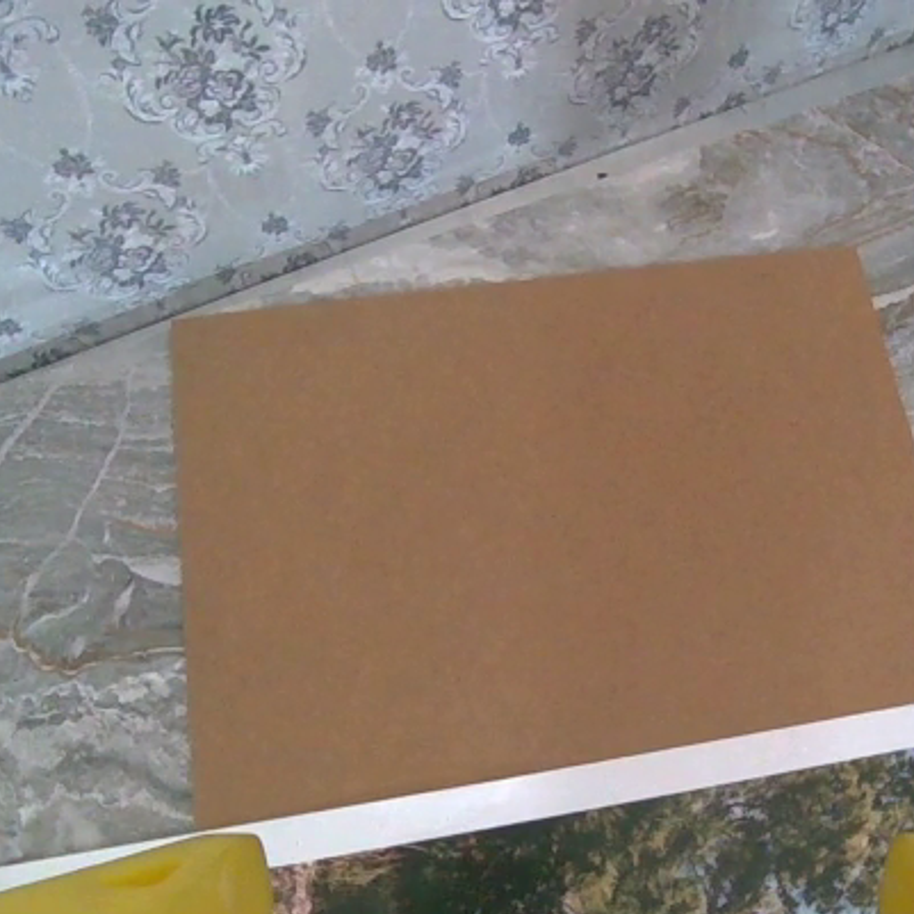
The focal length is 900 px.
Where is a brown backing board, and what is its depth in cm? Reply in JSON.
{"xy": [529, 525], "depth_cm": 36.1}
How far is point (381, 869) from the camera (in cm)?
31.9
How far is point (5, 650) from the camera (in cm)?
33.4
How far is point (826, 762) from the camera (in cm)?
34.1
